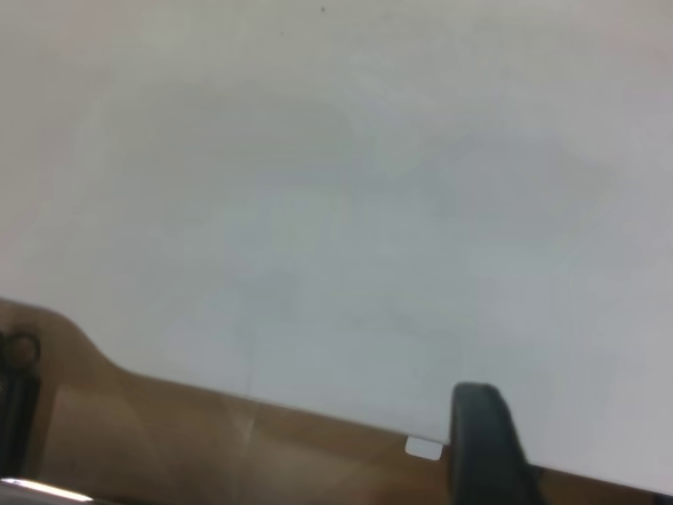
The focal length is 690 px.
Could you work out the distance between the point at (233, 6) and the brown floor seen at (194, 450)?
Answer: Approx. 92.8 cm
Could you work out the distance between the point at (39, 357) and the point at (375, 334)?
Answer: Approx. 103.2 cm
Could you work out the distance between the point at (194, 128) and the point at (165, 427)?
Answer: Approx. 90.2 cm
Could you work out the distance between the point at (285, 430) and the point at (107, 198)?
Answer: Approx. 87.3 cm
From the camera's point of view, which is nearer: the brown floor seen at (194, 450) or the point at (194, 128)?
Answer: The point at (194, 128)
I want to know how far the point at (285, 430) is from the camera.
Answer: Approx. 122.4 cm
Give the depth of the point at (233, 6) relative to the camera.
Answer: Approx. 46.0 cm
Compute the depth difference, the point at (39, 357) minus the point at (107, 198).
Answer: Approx. 83.2 cm
